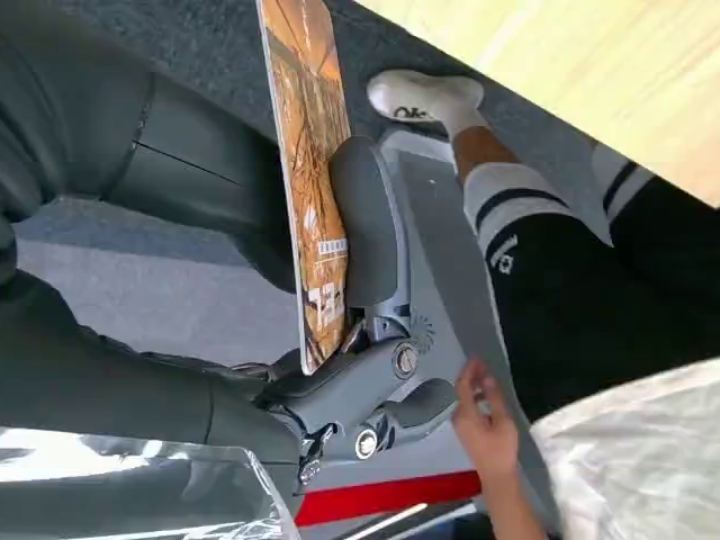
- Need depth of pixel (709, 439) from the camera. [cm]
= 47.8
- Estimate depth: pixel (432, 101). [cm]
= 118.3
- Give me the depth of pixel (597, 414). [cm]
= 55.4
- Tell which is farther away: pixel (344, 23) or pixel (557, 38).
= pixel (344, 23)
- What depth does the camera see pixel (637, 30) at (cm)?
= 28.4
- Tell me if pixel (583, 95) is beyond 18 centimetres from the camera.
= Yes.
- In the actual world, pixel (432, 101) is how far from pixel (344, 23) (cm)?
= 27.7
